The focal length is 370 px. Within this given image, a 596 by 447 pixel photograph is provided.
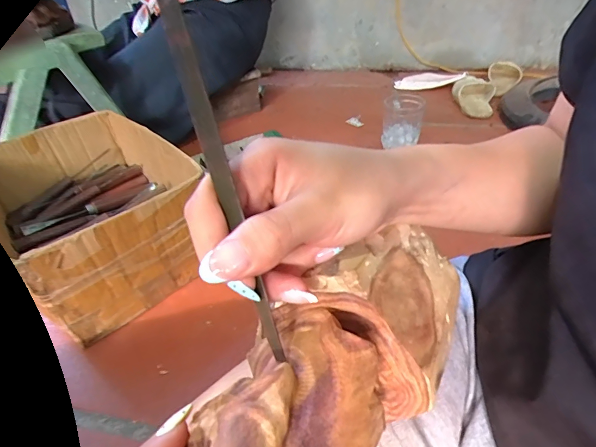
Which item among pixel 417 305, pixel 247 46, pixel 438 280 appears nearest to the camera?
pixel 417 305

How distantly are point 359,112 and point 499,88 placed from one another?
40.8cm

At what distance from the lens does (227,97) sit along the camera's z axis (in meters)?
0.925

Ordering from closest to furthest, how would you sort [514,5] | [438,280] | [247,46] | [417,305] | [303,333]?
[303,333] < [417,305] < [438,280] < [247,46] < [514,5]

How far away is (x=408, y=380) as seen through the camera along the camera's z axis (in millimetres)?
173

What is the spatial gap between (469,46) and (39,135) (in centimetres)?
120.0

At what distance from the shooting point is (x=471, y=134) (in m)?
0.874

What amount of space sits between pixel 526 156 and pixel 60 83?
793mm

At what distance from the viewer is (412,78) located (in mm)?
1141

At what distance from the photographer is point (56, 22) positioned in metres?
0.621

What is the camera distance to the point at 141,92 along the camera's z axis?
0.796 m

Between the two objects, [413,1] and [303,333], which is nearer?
[303,333]

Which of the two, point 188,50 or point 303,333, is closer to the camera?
point 303,333

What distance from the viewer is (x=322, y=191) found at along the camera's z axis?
0.169 meters

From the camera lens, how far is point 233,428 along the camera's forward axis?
4.71 inches

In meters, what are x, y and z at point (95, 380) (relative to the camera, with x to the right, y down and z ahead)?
(-0.231, 0.179, 0.426)

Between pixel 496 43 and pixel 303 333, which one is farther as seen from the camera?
pixel 496 43

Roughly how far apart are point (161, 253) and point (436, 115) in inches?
31.26

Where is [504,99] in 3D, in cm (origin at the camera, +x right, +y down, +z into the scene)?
(54.3, -32.4, 97.9)

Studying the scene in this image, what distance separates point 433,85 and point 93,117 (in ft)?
3.007

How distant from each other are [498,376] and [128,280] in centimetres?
40.7

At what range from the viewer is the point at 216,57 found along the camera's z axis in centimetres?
82.7

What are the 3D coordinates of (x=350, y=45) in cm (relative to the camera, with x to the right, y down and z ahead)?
(17.4, -59.1, 123.7)
